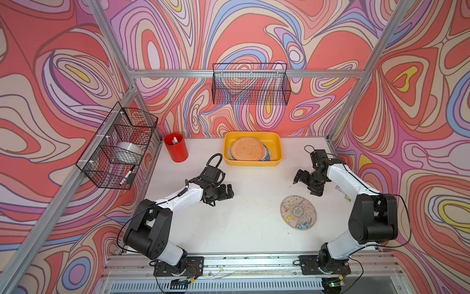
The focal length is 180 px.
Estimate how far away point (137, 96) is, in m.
0.973
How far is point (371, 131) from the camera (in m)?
0.885
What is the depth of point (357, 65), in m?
0.901
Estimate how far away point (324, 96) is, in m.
1.041
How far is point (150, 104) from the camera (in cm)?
105.5
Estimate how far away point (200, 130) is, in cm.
122.1
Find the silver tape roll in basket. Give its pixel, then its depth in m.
(126, 152), 0.709 m
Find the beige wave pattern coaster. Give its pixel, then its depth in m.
(297, 212), 0.898 m
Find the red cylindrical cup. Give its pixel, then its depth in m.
(176, 143), 1.021 m
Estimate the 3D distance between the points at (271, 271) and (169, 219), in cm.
53.0
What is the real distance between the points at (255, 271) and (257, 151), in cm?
62.5
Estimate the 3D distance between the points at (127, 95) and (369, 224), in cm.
109.1
